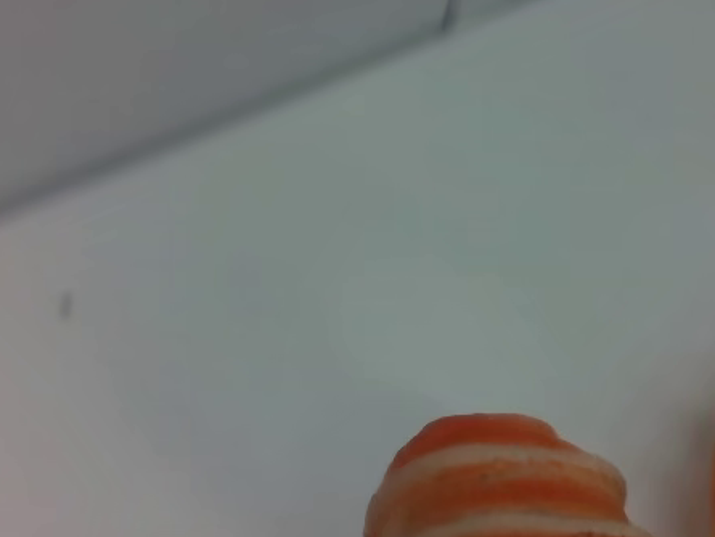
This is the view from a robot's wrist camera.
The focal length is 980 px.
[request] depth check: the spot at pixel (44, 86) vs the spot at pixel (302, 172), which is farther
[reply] spot at pixel (302, 172)
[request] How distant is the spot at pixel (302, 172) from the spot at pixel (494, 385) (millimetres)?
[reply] 139
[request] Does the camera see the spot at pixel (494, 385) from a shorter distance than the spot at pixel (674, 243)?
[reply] yes
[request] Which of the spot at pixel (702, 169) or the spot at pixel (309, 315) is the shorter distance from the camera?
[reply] spot at pixel (309, 315)
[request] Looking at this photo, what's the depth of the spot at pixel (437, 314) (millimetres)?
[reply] 376
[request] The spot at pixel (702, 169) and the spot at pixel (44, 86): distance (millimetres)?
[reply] 302
